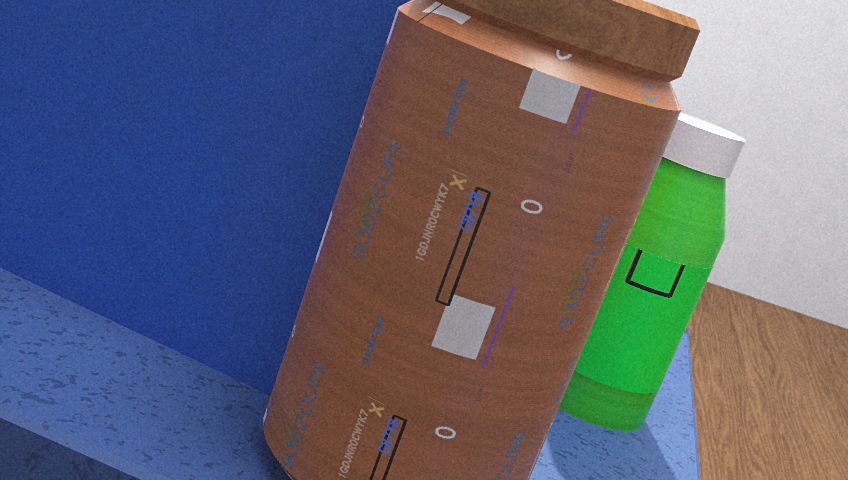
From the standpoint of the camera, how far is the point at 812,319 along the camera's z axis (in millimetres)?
3361

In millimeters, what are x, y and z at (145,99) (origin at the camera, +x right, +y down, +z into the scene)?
(-78, -39, 301)

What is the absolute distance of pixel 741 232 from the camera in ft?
10.89

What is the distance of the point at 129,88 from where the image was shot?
30.2 cm

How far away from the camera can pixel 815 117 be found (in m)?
3.22

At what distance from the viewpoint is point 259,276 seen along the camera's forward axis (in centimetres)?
30.1

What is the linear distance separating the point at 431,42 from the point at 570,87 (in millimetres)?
32

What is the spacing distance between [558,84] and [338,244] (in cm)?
6.5

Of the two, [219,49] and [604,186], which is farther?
[219,49]

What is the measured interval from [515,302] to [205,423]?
95 millimetres

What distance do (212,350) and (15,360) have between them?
0.180 feet

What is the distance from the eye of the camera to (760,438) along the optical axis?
7.227ft

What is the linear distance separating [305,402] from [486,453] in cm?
4.4

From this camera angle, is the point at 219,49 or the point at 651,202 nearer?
the point at 219,49

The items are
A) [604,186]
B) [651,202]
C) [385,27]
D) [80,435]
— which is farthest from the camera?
[651,202]

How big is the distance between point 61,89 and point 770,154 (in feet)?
10.39

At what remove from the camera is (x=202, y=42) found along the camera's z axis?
0.961 ft

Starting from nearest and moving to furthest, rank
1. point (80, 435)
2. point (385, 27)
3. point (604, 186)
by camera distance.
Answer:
point (604, 186)
point (80, 435)
point (385, 27)

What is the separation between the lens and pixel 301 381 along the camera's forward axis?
0.844 feet

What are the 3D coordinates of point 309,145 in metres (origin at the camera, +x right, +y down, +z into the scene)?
(-0.031, -0.025, 0.289)

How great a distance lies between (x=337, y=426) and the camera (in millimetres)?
249

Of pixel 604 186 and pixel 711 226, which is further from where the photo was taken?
pixel 711 226

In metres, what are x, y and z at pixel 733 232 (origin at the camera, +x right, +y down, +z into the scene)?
(0.956, -0.023, 3.321)
